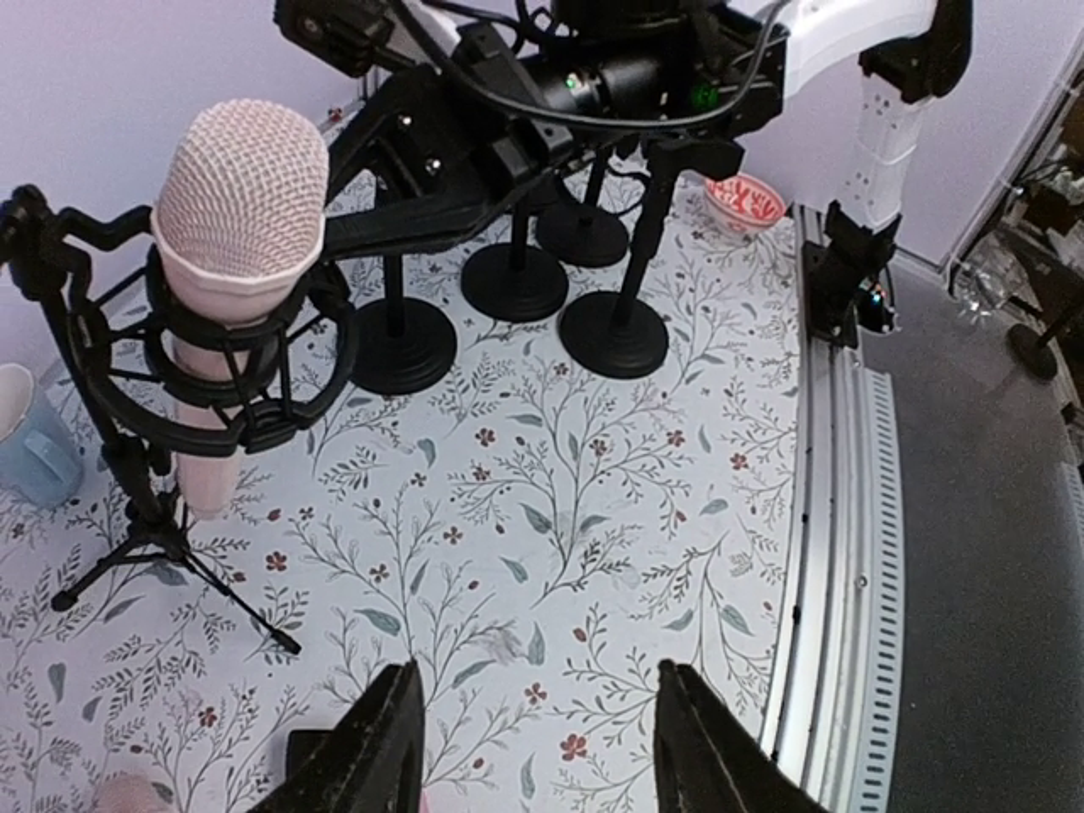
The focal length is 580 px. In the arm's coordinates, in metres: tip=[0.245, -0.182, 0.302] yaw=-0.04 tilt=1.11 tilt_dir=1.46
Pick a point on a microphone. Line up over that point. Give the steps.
Microphone: at (239, 212)
Spot straight below the gripper: (474, 754)
Offset right in the image ≈ -0.083 m
Offset up in the image ≈ 0.107 m
Image right, in the arm's axes = (cos(yaw), sin(yaw)) = (cos(-0.04), sin(-0.04)) = (0.999, -0.040)
Image up, in the arm's axes = (-sin(yaw), cos(yaw)) = (0.040, 0.999)
Move = offset right * image right + offset up * image up = -0.083 * (0.999, -0.040) + 0.107 * (0.040, 0.999) = (-0.079, 0.110) m
New position = tip + move = (0.245, -0.182) + (-0.079, 0.110) = (0.166, -0.072) m
Distance to move = sqrt((-0.079)^2 + 0.110^2) = 0.135 m
Already lined up (within 0.02 m)? 0.135 >= 0.02, so no
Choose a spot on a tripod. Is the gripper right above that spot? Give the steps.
Tripod: at (46, 266)
Spot straight below the gripper: (474, 754)
Offset right in the image ≈ -0.172 m
Offset up in the image ≈ 0.109 m
Image right, in the arm's axes = (cos(yaw), sin(yaw)) = (cos(-0.04), sin(-0.04)) = (0.999, -0.040)
Image up, in the arm's axes = (-sin(yaw), cos(yaw)) = (0.040, 0.999)
Move = offset right * image right + offset up * image up = -0.172 * (0.999, -0.040) + 0.109 * (0.040, 0.999) = (-0.167, 0.116) m
New position = tip + move = (0.245, -0.182) + (-0.167, 0.116) = (0.078, -0.066) m
Distance to move = sqrt((-0.167)^2 + 0.116^2) = 0.203 m
Lined up (within 0.02 m)? 0.203 >= 0.02, so no
